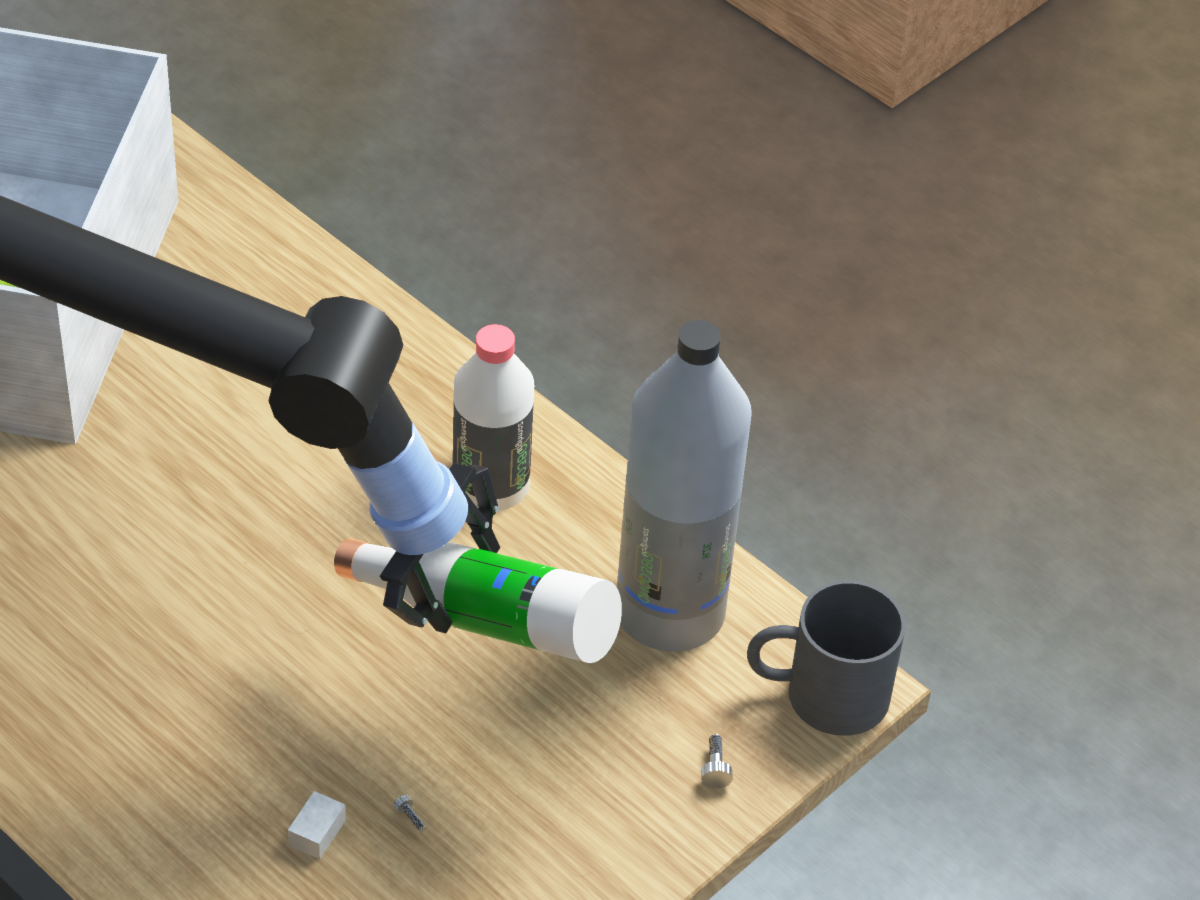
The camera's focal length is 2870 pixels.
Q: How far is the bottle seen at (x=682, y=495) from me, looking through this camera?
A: 6.9 ft
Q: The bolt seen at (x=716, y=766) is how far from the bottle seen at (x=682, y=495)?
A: 0.7 ft
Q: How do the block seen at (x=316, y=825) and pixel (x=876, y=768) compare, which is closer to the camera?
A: the block seen at (x=316, y=825)
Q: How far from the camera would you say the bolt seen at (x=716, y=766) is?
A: 7.0 ft
